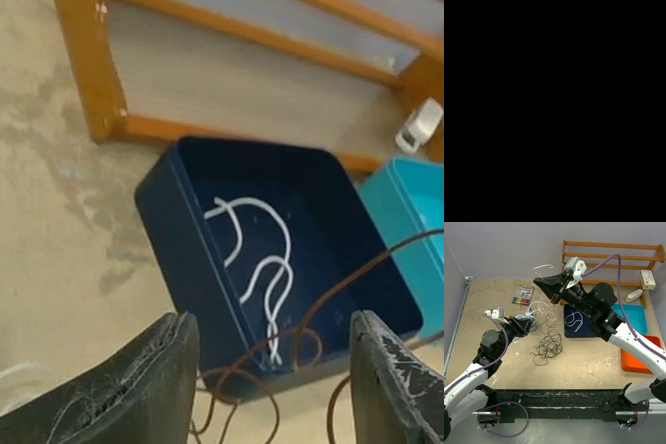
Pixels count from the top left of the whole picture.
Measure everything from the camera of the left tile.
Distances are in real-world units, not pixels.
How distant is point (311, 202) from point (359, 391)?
0.460 metres

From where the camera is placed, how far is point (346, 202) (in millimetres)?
545

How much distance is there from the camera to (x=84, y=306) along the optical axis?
1.312 ft

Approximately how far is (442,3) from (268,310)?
46.6 cm

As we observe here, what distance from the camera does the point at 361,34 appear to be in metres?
0.759

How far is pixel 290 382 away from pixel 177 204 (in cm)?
14.2

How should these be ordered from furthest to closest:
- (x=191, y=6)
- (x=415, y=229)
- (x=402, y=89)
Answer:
1. (x=402, y=89)
2. (x=191, y=6)
3. (x=415, y=229)

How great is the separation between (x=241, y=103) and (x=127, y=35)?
0.123 meters

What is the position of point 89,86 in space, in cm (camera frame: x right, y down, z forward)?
(-10.1, -10.5, 49.7)

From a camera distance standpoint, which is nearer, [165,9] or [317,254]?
[317,254]

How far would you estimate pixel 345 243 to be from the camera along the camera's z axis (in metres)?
0.548

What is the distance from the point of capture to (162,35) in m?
0.613

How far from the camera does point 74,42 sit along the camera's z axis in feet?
1.700

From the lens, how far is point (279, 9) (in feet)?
2.242

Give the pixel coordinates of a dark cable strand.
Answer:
(254, 378)

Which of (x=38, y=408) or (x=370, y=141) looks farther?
(x=370, y=141)

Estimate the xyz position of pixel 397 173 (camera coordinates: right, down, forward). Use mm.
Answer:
(174, -49, 601)

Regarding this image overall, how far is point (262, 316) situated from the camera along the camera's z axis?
1.545ft
